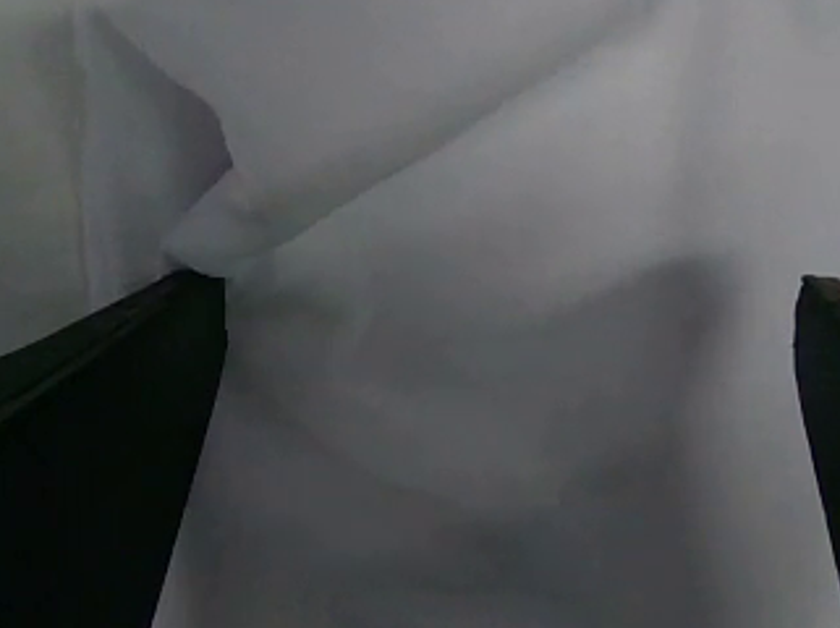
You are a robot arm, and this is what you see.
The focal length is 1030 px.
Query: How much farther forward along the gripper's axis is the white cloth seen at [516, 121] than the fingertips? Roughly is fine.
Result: approx. 1in
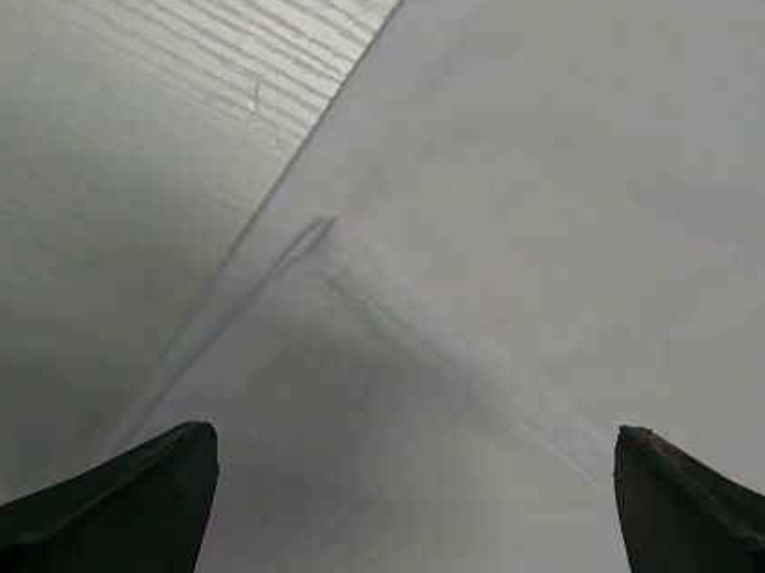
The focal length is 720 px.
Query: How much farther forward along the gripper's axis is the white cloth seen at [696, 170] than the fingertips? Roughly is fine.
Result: approx. 4in
